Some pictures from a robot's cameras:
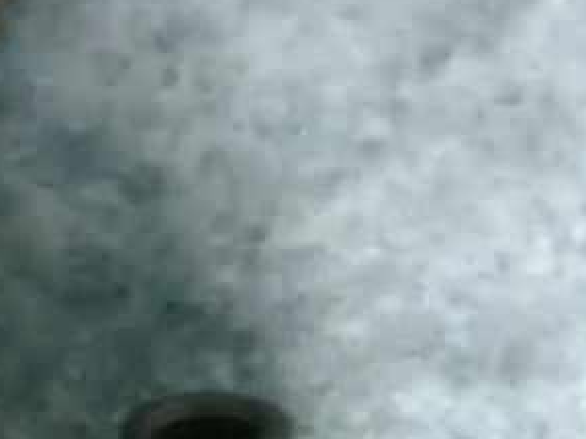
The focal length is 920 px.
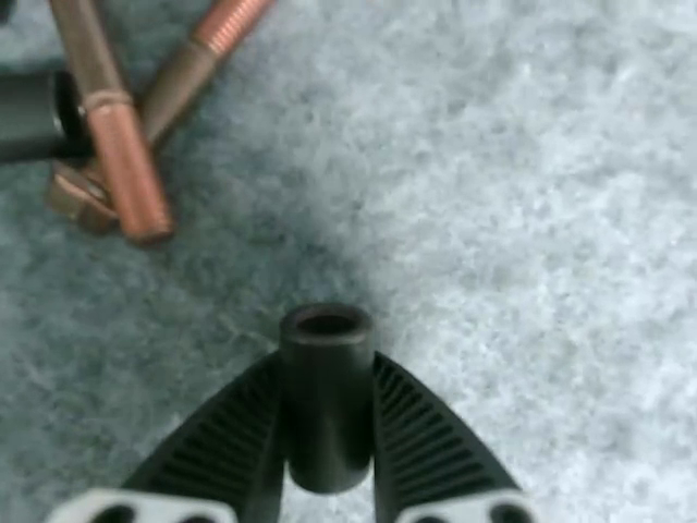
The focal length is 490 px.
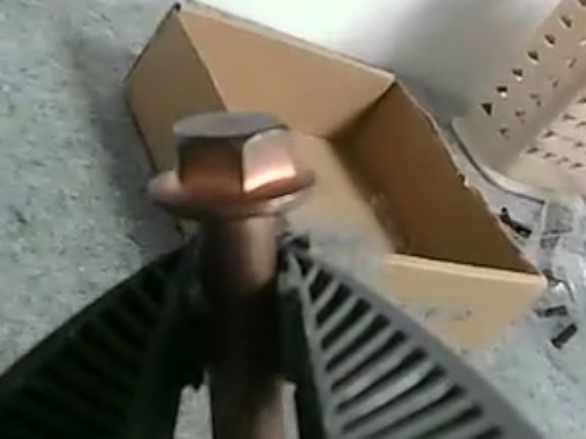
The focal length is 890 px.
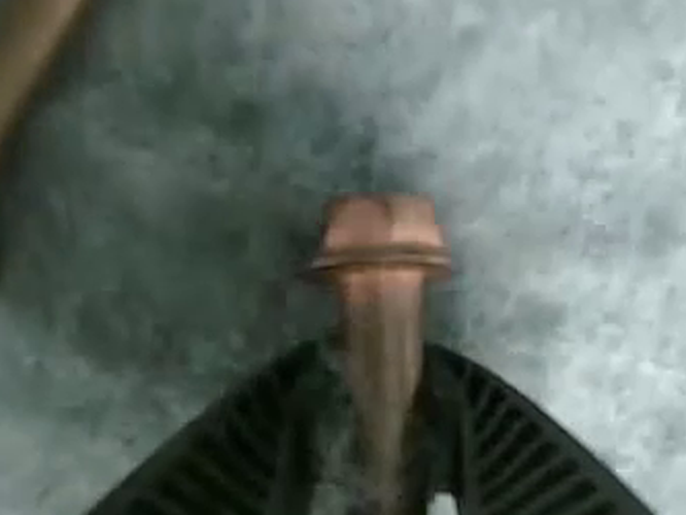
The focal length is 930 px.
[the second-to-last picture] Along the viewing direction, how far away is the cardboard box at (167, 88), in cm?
It's about 38.3 cm away.

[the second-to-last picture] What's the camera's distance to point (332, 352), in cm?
The depth is 10.8 cm.

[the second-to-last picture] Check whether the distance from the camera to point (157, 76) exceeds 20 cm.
yep

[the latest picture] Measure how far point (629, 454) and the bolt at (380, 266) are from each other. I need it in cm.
Just about 4.5 cm.

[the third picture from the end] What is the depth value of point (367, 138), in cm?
11.7 cm, roughly.

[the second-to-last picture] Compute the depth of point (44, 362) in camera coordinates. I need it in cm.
Point (44, 362) sits about 10.8 cm away.

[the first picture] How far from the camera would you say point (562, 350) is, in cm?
12.8 cm, roughly.

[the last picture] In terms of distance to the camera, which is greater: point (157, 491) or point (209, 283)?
I'd go with point (209, 283).

